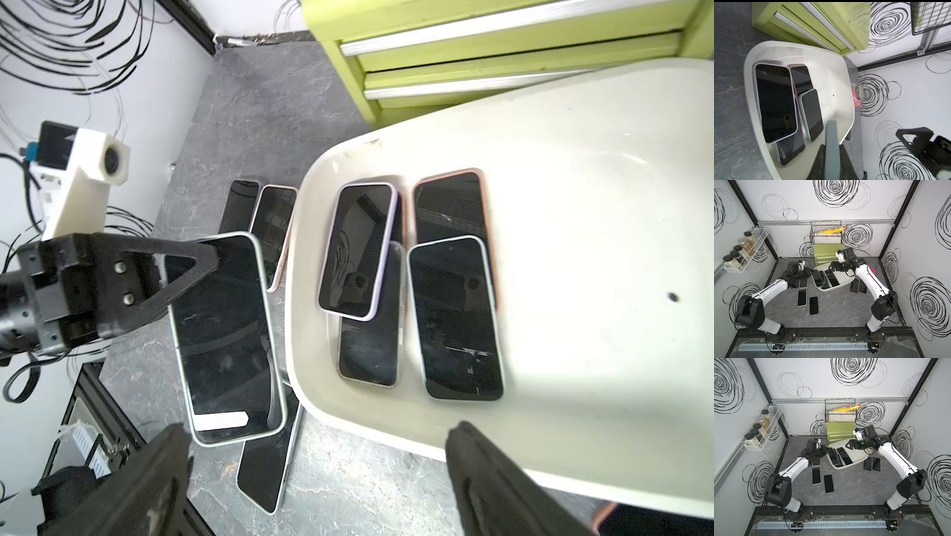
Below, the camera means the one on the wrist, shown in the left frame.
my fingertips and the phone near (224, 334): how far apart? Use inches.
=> 6.4
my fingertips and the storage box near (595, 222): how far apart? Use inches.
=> 12.5
